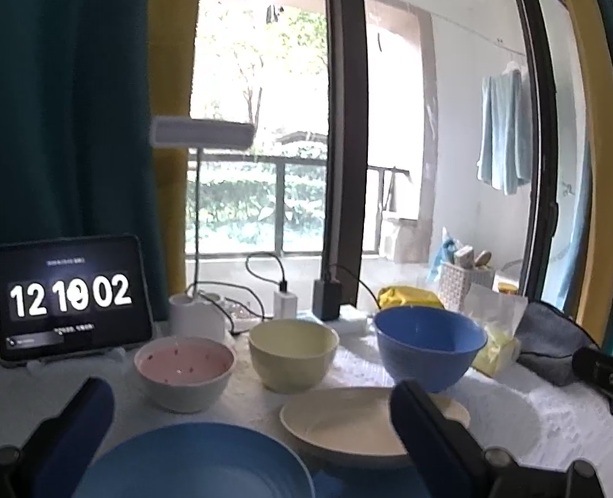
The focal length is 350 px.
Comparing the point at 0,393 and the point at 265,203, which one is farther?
the point at 265,203

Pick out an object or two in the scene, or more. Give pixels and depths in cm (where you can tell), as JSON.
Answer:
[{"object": "large blue bowl", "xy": [429, 343]}, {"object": "cream plate", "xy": [360, 427], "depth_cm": 36.0}, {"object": "tablet clock", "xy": [70, 296], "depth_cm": 42.3}, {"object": "pink bowl", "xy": [185, 372], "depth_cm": 41.4}, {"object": "cream bowl", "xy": [291, 352]}]

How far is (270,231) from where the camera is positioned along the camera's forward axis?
224.6cm

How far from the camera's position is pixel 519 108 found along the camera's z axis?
1.551m

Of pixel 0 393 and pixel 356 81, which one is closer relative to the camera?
pixel 0 393

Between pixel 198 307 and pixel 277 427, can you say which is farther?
pixel 198 307

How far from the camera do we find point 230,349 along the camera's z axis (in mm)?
404

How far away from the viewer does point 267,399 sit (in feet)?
1.317

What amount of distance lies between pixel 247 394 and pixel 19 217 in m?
0.447

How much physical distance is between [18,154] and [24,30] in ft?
0.727

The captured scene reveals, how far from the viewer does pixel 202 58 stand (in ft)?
5.287

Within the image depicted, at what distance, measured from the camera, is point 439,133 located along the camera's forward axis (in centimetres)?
238.7

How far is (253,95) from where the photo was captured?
171.9 centimetres

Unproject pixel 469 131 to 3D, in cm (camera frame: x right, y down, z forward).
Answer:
(127.8, -91.7, 240.4)

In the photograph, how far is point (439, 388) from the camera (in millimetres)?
414

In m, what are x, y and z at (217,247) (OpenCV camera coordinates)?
(-0.555, -0.013, 2.155)

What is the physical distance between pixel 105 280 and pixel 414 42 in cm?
259.4

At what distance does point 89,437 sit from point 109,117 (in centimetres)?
49.6
